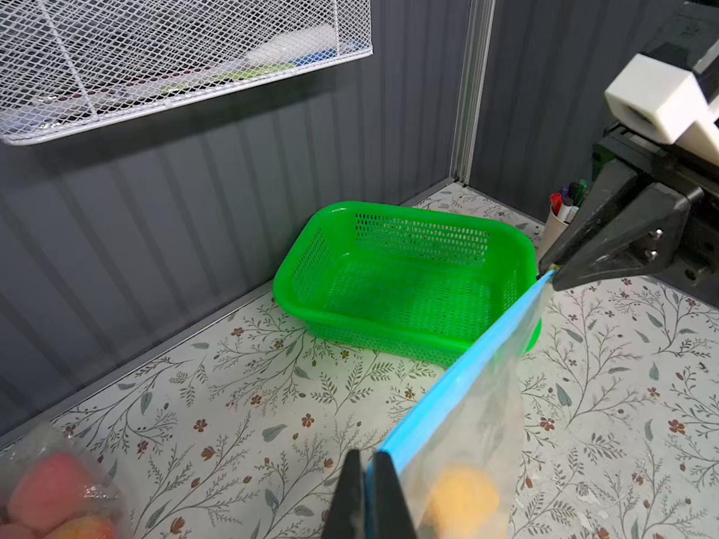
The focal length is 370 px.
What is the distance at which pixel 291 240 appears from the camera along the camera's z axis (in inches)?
27.02

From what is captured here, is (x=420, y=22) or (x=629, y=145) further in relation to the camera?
(x=420, y=22)

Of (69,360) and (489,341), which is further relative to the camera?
(69,360)

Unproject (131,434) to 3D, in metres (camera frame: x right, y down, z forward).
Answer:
(-0.299, 0.203, 0.499)

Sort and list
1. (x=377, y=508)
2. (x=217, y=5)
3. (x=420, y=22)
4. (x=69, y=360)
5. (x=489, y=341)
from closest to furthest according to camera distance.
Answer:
(x=377, y=508), (x=489, y=341), (x=217, y=5), (x=69, y=360), (x=420, y=22)

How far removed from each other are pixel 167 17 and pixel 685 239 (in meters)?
0.441

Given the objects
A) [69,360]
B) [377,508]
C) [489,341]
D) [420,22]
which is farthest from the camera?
[420,22]

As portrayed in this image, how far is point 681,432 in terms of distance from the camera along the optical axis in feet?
1.496

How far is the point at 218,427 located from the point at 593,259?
18.78 inches

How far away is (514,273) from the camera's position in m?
0.585

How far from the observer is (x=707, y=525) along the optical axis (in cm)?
38.7

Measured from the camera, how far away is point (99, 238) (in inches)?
18.74

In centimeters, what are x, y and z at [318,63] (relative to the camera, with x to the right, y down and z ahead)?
(-4.8, -23.0, 43.6)

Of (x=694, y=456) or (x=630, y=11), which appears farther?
(x=630, y=11)

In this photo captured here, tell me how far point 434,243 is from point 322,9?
0.384 m

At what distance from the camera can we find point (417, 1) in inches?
24.88

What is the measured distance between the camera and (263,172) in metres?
0.586

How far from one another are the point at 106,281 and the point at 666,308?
2.804ft

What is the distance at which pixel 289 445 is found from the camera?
47.7 cm

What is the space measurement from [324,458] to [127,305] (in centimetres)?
34.4

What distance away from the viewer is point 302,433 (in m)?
0.487

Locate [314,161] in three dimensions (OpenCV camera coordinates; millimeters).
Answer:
(-77, -176, 642)

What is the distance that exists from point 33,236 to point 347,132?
46.2cm
